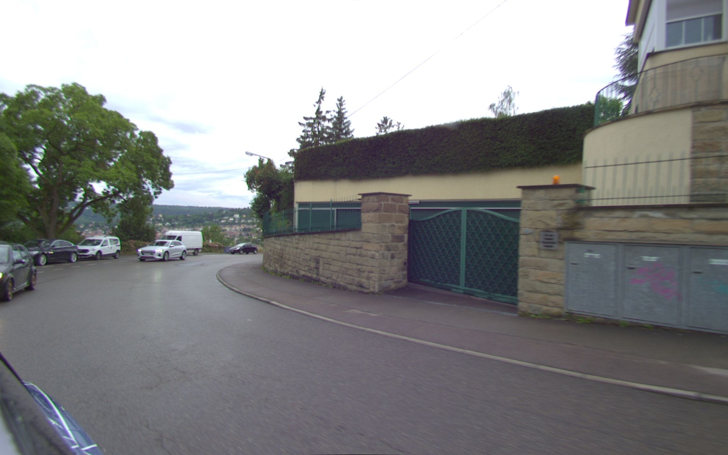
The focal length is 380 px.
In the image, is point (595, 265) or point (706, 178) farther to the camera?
point (706, 178)

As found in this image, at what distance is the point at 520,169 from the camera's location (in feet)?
39.8

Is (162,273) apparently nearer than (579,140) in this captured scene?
No

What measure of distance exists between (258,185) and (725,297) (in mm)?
18411

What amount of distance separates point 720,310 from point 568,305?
1.94 meters

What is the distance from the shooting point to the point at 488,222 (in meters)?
8.82

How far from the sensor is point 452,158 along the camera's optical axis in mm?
13454

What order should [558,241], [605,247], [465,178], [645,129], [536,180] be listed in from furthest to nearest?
[465,178], [536,180], [645,129], [558,241], [605,247]

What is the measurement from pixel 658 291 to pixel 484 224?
3.69m

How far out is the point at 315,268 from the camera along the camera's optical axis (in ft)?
42.9

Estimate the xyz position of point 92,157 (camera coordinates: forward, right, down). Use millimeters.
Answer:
(30912, -21717, -5488)

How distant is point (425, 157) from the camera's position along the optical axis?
46.5ft

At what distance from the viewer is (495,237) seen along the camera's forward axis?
8648 millimetres

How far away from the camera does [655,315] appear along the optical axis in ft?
19.2

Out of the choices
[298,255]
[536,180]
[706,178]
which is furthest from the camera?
[298,255]

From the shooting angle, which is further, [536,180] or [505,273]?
[536,180]

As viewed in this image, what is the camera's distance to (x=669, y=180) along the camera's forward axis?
8014 millimetres

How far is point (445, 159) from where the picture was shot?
536 inches

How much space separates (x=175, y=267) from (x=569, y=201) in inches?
1210

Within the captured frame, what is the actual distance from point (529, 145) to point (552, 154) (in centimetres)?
75

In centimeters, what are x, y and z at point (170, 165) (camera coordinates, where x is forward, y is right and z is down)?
(3822, -1904, -598)

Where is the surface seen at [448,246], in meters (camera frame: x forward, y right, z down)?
(9.79, 2.33, 0.51)

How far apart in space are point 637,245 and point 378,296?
5920mm
